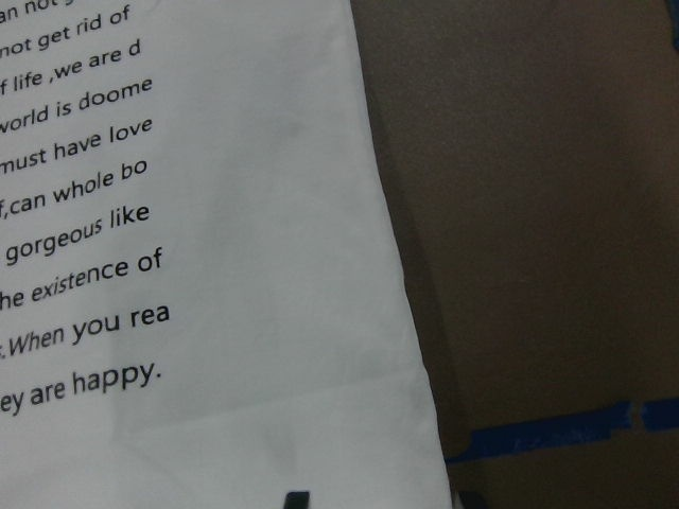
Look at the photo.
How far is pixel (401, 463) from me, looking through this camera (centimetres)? 17.5 centimetres
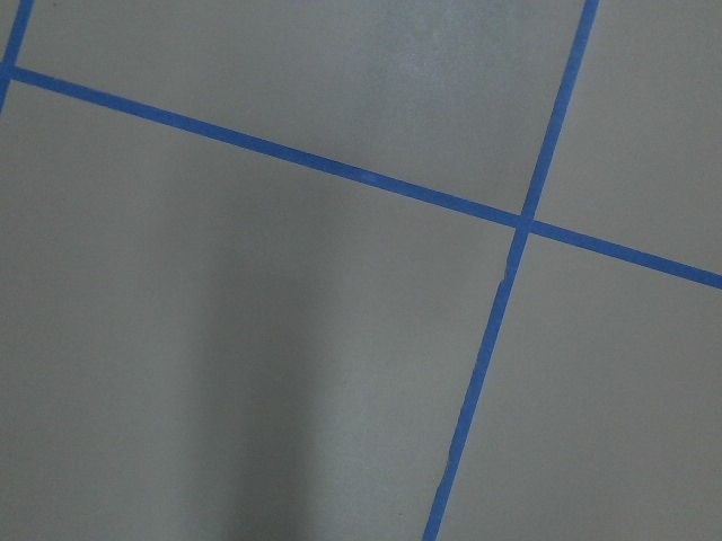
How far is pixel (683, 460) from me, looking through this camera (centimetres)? 38.8 centimetres
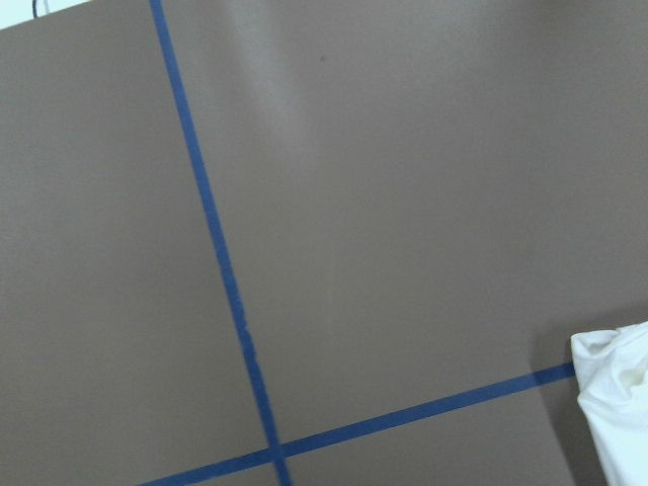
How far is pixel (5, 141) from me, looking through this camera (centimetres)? 41.6 centimetres
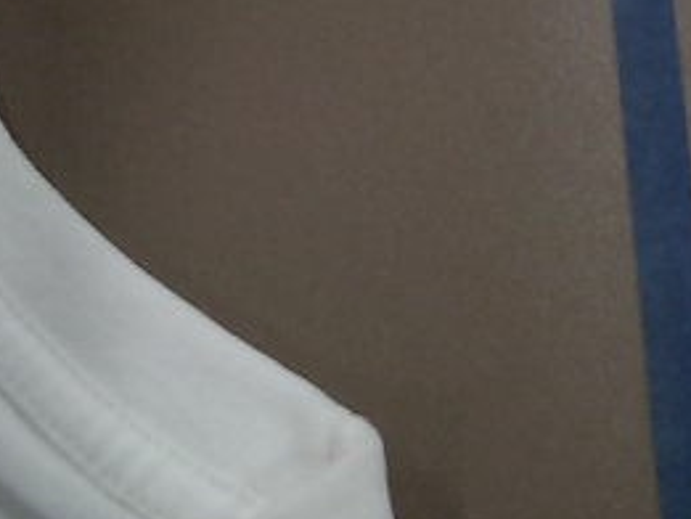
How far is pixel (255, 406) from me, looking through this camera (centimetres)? 17.7 centimetres
